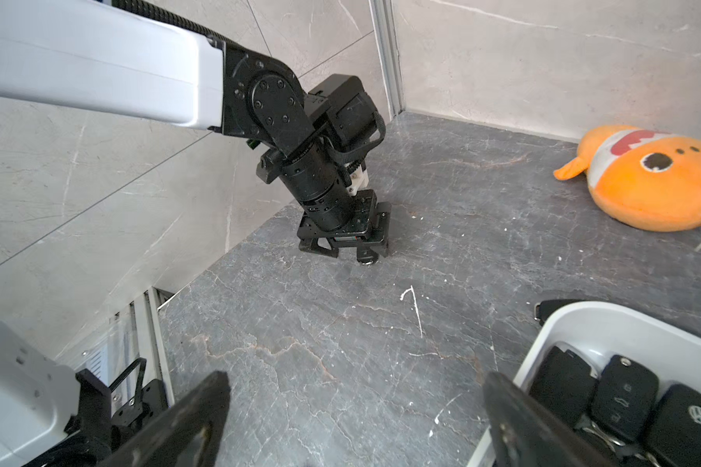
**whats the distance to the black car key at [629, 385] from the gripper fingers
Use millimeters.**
Close to 277 mm.

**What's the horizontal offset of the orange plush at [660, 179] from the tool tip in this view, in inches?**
It's 12.1 in to the right.

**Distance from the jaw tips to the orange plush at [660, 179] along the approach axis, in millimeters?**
That'd be 203 mm.

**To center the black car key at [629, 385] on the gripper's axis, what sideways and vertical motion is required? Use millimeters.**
Go 232 mm to the right and 123 mm down.

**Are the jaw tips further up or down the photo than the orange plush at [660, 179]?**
In the photo, the jaw tips appear further down.

